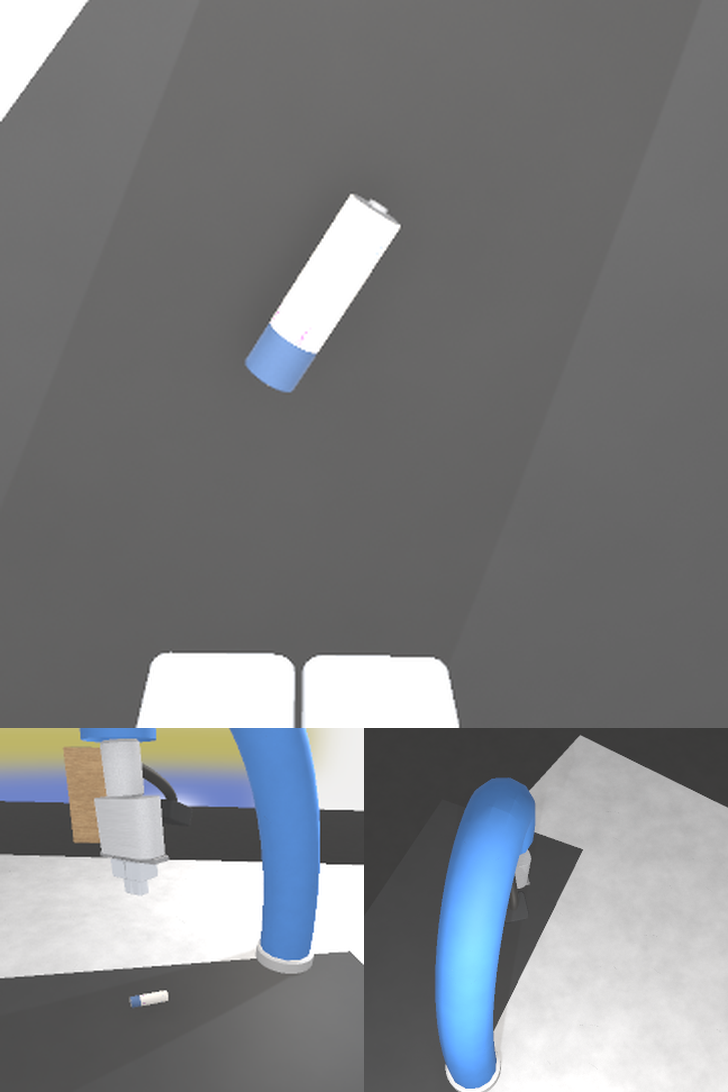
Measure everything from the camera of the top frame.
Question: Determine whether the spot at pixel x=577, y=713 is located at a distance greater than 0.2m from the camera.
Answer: yep

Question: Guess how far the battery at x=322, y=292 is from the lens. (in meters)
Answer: Roughly 0.223m from the viewpoint.

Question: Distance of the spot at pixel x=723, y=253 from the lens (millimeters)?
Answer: Looks like 254mm.

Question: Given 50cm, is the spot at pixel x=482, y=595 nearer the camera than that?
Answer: yep

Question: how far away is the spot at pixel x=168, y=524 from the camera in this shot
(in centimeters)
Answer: About 25.5cm from the camera.

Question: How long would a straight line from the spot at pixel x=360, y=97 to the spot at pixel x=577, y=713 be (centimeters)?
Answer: 20.9cm or so.

